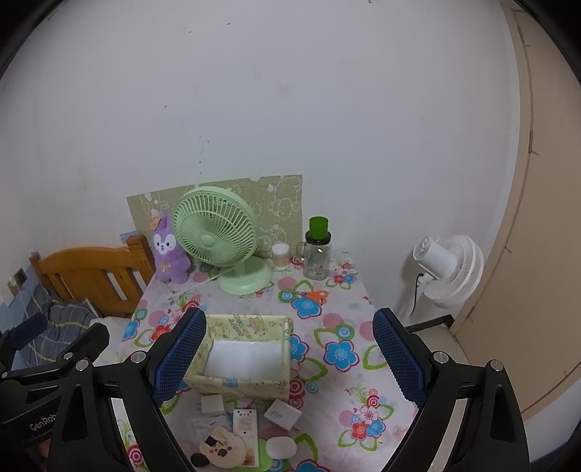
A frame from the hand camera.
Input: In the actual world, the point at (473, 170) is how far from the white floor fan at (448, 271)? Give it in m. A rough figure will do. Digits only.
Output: 0.45
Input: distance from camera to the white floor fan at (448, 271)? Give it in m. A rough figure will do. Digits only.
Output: 0.64
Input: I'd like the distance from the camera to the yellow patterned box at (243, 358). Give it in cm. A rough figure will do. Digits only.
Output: 45
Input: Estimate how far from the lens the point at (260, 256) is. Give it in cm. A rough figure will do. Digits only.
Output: 78
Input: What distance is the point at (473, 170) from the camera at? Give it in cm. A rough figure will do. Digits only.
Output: 65
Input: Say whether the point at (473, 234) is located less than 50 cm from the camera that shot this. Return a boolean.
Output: False
